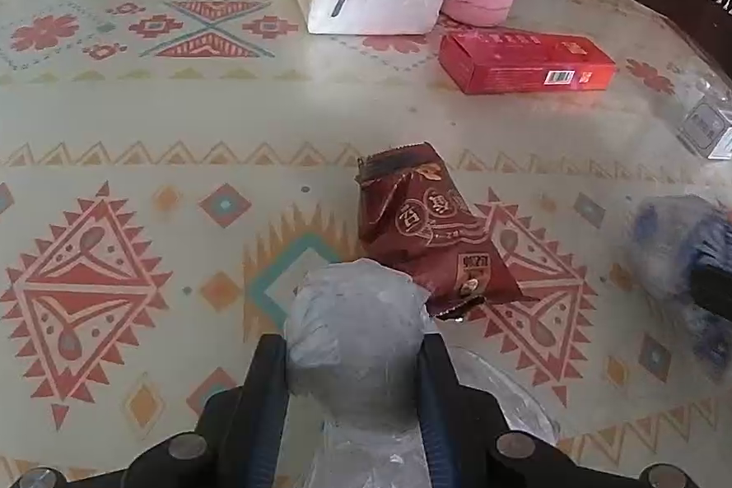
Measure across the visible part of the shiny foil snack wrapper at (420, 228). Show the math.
True span ≈ 7.1 cm
Endpoints: (380, 152), (465, 312)
Apparent span = √((465 − 380)² + (312 − 152)²) = 181 px
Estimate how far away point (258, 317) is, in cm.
18.5
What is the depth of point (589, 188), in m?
0.266
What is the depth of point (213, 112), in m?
0.259
